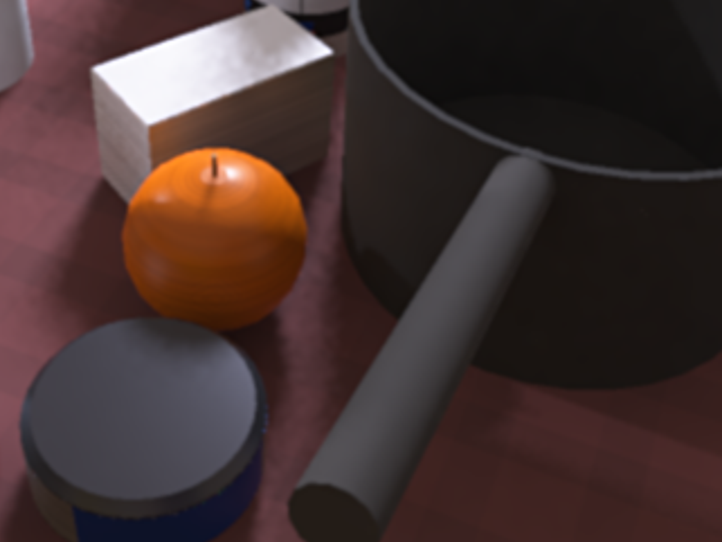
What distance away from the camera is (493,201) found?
344 mm

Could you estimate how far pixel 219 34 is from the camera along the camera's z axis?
49.8 centimetres

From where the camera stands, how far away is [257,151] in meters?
0.503

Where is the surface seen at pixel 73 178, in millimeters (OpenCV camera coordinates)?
(-135, -43, 516)

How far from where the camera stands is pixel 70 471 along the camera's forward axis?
36.6cm

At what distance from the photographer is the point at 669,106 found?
21.76 inches

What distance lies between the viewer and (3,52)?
546 mm

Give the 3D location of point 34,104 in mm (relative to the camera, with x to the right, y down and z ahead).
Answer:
(-165, -84, 552)

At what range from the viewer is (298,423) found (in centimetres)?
42.9

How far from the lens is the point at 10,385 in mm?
431

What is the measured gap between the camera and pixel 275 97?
0.488 metres
